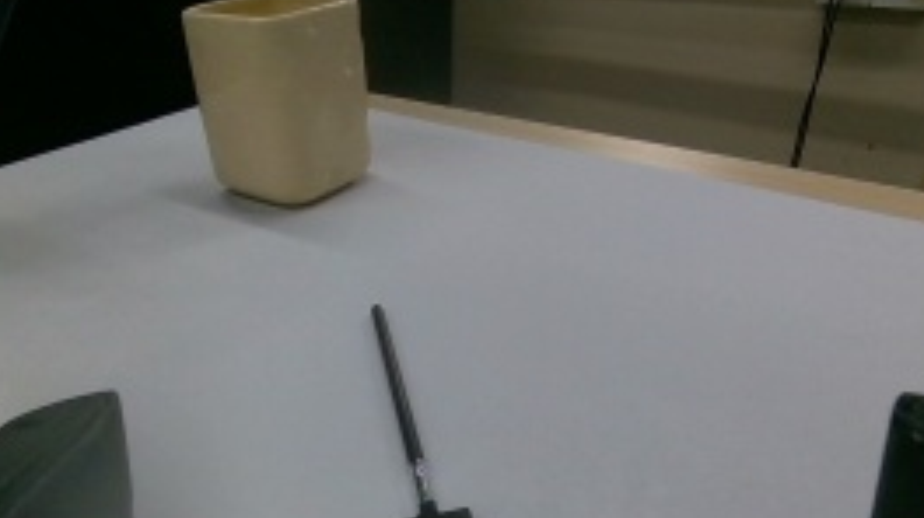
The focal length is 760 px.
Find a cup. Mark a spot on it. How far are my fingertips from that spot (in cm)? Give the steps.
Where the fingertips would meet: at (488, 409), depth ~ 11.2 cm
Cup: at (278, 96), depth ~ 42.1 cm
Ahead = object depth - fingertip depth = 42.1 - 11.2 = 30.9 cm
Right of the fingertips ~ -9.2 cm
Down from the fingertips ~ -15.6 cm
Total distance = sqrt(ahead**2 + right**2 + down**2) = sqrt(30.9**2 + (-9.2)**2 + (-15.6)**2) = 35.8 cm
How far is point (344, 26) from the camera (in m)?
0.434
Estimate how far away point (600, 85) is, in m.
1.612
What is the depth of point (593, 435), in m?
0.273
